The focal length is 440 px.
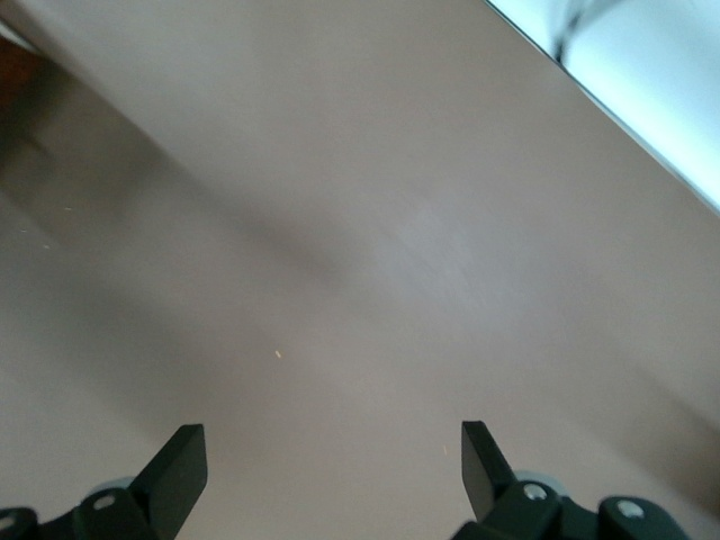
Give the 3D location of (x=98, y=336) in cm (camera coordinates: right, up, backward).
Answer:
(-33.0, -8.1, -53.9)

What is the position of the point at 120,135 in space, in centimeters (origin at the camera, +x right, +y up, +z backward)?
(-28.9, 16.3, -51.6)

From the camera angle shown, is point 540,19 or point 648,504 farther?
point 540,19

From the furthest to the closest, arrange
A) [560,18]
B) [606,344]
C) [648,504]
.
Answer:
[606,344]
[560,18]
[648,504]

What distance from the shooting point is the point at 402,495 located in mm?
560

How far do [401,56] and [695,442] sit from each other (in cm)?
61.0

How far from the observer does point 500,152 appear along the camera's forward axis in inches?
20.44

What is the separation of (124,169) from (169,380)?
0.870ft

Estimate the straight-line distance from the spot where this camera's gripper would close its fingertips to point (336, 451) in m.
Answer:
0.426

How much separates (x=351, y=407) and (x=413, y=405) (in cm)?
7.8

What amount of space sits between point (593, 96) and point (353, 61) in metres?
0.289

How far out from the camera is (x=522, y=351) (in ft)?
1.781

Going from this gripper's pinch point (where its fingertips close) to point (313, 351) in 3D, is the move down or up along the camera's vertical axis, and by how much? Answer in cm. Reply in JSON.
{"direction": "down", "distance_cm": 3.9}

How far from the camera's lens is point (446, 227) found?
52.8 centimetres

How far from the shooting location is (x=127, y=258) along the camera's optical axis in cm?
53.0

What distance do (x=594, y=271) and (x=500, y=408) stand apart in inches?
8.16

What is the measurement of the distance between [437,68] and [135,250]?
1.389 feet

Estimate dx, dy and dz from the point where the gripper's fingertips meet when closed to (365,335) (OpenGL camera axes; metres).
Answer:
(0.014, -0.019, -0.376)

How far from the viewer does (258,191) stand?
52.3 cm

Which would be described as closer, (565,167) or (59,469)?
(565,167)

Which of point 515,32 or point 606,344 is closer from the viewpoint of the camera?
point 515,32

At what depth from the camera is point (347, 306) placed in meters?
0.536

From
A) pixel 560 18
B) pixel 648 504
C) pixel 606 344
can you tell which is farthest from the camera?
pixel 606 344

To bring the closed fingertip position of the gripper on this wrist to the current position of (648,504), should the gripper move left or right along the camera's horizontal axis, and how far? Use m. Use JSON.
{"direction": "right", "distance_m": 0.074}

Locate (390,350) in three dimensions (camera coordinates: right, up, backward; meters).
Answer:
(0.035, -0.098, -0.542)

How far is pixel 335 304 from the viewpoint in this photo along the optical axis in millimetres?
536

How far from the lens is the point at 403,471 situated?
21.93 inches
